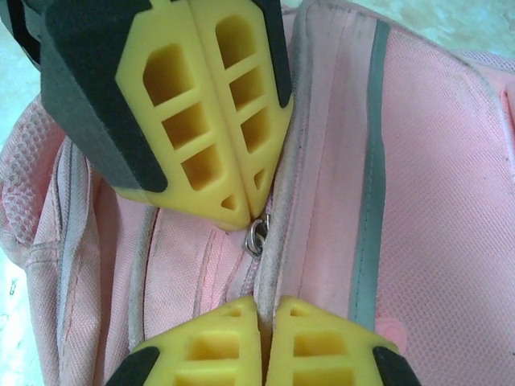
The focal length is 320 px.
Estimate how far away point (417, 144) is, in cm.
15.0
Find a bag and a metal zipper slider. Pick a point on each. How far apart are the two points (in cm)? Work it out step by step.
Bag: pixel (396, 169), depth ≈ 13.8 cm
Metal zipper slider: pixel (258, 231), depth ≈ 9.8 cm
Gap across the image ≈ 6.5 cm
Depth gap = 13.8 − 9.8 = 4.0 cm
Total distance = √(gap across the image² + depth gap²) = √(6.5² + 4.0²) = 7.6 cm
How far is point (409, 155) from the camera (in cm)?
14.5
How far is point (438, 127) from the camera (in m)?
0.160
